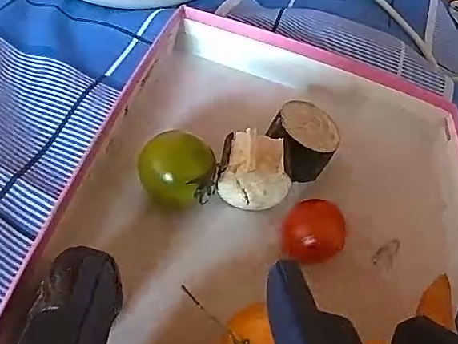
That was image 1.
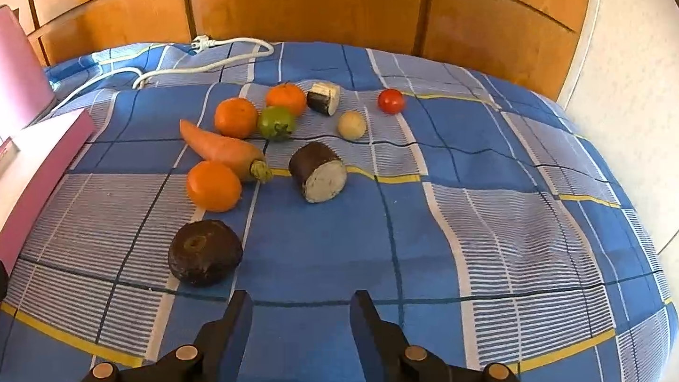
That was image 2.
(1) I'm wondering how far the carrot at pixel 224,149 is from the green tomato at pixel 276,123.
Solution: 5.4 cm
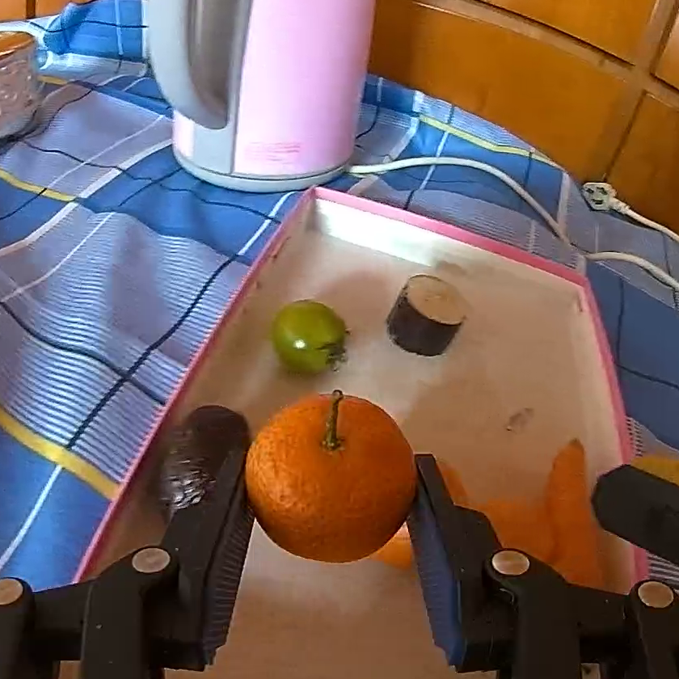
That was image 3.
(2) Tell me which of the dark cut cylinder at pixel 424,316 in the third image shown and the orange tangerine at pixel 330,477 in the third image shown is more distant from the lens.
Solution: the dark cut cylinder
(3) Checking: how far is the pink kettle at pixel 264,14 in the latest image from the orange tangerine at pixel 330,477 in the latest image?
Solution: 26.8 cm
